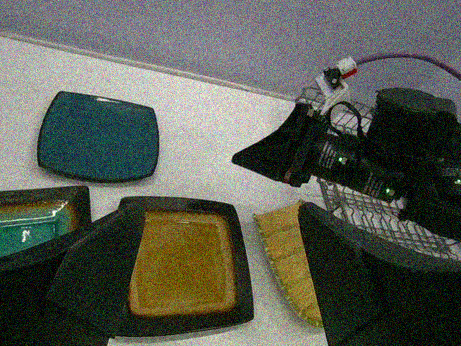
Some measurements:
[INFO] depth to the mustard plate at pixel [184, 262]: 0.419 metres
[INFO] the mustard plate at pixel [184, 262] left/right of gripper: left
